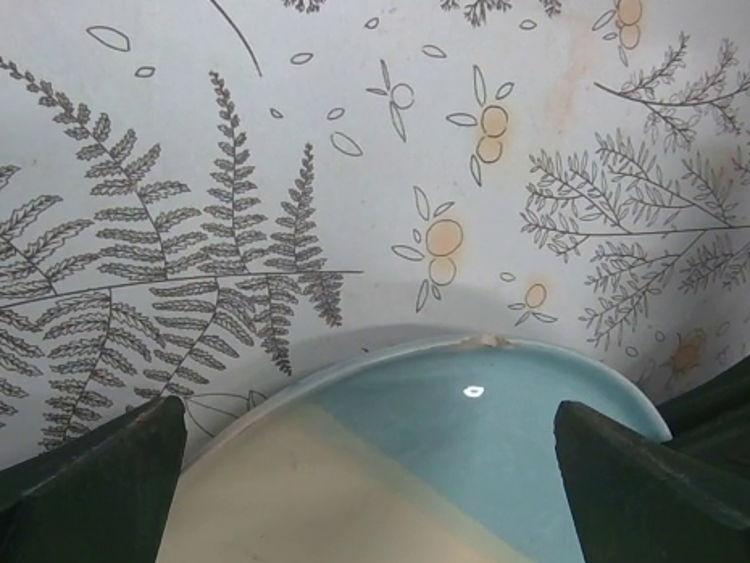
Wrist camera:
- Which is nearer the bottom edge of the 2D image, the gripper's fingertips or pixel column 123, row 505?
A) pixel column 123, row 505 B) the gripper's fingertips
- A) pixel column 123, row 505
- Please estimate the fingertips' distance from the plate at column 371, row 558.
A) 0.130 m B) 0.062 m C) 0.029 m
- B) 0.062 m
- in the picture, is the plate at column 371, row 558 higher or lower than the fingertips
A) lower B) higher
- A) lower
